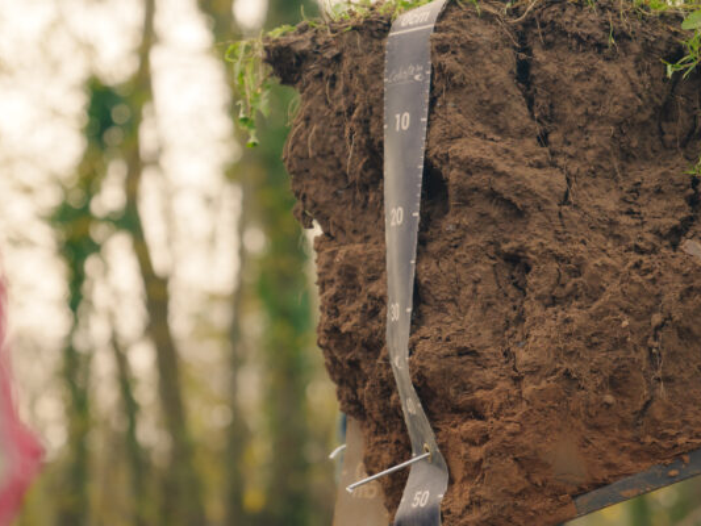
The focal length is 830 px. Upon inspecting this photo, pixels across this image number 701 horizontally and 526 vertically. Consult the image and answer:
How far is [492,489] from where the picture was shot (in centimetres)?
219

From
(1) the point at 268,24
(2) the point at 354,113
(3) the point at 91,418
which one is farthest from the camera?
(3) the point at 91,418

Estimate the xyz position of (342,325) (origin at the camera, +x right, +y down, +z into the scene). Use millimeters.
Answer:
(-25, 195, 2612)

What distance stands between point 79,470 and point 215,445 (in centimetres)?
726

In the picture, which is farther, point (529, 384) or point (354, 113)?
point (354, 113)

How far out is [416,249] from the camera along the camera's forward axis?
238 centimetres

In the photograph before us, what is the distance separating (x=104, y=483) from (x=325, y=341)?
2169 cm

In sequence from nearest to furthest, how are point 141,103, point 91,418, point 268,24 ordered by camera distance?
1. point 268,24
2. point 141,103
3. point 91,418

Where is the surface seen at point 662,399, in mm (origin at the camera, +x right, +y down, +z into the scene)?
(830, 362, 2216)

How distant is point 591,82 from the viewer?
242cm

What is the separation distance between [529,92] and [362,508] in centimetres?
139

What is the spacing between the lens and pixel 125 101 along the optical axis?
36.1ft

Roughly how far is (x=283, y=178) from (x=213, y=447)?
13.0m

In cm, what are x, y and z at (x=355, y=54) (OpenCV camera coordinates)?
(2, -66, 264)

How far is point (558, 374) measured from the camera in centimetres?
220

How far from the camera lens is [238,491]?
33.6 ft

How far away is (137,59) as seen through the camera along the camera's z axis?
1089cm

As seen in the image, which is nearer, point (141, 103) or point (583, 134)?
point (583, 134)

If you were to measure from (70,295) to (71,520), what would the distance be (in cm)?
502

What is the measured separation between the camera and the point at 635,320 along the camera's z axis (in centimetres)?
224

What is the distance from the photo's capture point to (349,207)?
8.89ft

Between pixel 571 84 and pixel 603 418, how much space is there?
96cm

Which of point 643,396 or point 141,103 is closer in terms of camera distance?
point 643,396
